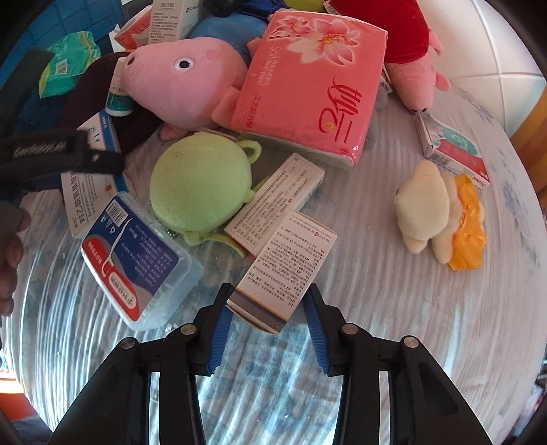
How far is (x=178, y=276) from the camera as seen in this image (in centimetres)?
10.4

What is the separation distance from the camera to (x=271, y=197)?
12.8 cm

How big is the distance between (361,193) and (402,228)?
0.136ft

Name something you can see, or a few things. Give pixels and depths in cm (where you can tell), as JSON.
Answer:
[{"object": "clear floss box", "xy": [137, 260]}, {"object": "pink tissue pack", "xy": [315, 82], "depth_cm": 10.3}, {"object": "small red-white box", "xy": [451, 147]}, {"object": "green round plush", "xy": [202, 185], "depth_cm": 10.9}, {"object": "white printed medicine box", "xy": [291, 264], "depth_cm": 10.1}]

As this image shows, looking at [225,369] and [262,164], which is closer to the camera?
[225,369]

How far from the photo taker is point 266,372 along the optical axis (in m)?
0.109

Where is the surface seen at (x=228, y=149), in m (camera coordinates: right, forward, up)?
(-0.024, 0.115, 0.049)

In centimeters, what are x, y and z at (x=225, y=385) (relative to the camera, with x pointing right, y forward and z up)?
(-2.8, 10.6, -9.6)

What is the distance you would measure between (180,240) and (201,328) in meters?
0.078

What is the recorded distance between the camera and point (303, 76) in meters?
0.104

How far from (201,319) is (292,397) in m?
0.080

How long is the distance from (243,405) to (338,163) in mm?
171

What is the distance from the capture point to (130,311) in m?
0.093

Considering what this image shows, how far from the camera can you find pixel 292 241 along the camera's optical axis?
10.6cm

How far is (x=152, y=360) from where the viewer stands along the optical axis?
59mm

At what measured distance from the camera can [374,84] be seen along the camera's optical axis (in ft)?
0.313

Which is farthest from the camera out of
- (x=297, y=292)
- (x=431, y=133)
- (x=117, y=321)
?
(x=431, y=133)

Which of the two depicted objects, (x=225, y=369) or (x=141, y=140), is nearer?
(x=225, y=369)
